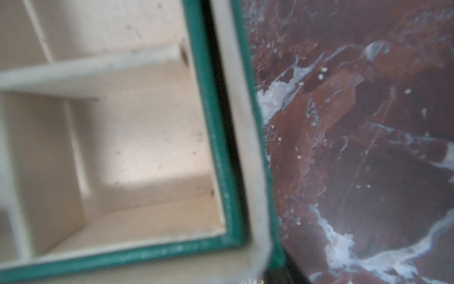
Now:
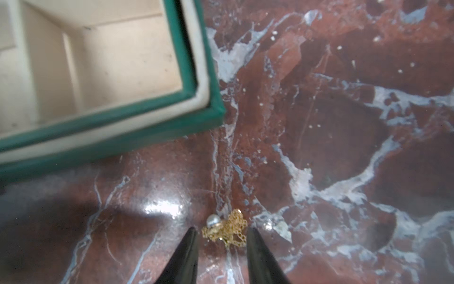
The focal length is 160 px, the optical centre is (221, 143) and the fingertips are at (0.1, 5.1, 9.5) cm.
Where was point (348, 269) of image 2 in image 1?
out of view
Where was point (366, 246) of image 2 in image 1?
out of view
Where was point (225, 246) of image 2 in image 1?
out of view
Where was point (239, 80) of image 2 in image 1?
[274, 127]
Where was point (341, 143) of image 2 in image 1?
[395, 208]
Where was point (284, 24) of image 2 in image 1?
[337, 59]
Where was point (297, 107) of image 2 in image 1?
[343, 163]
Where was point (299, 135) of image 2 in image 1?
[342, 195]
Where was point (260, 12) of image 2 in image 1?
[308, 42]
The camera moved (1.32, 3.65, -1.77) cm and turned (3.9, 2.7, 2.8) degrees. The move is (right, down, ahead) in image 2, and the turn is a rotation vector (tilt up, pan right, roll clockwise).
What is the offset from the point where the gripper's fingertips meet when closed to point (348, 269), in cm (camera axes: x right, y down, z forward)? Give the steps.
Same point in image 1: out of view, so can't triangulate
Estimated depth ≈ 11.5 cm
Right of the camera ≈ 9.2 cm
Down from the camera ≈ 8.5 cm
From the fingertips = (right, down, depth) - fingertips = (9.2, 8.5, 11.5) - (0.1, 5.1, 9.5) = (9.1, 3.4, 2.0) cm
Is that point where the fingertips would close? no
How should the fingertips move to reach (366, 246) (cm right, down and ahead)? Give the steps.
Same point in image 1: out of view, so can't triangulate
Estimated depth ≈ 11.5 cm
Right of the camera ≈ 10.5 cm
Down from the camera ≈ 7.0 cm
From the fingertips = (right, down, depth) - fingertips = (10.5, 7.0, 11.5) - (0.1, 5.1, 9.5) = (10.4, 1.9, 2.0) cm
Is that point where the fingertips would close? no
